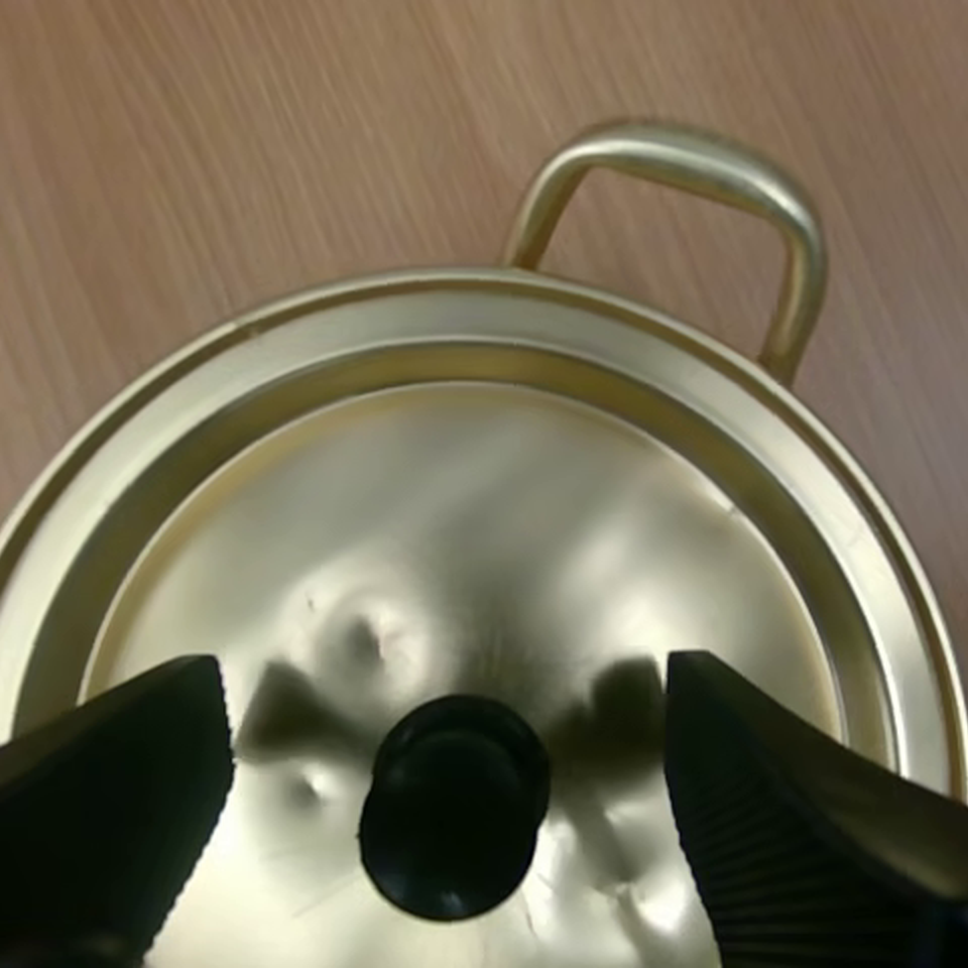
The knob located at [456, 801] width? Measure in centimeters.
2.4 centimeters.
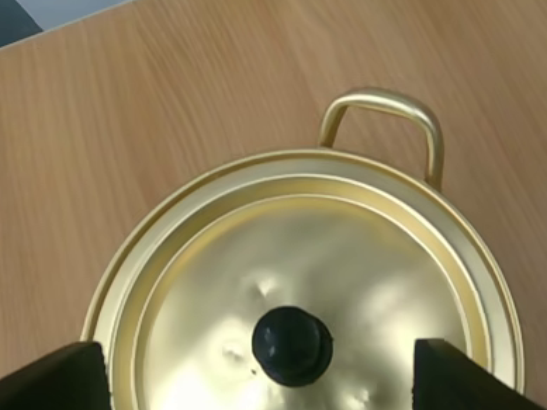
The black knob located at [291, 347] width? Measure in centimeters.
3.0 centimeters.
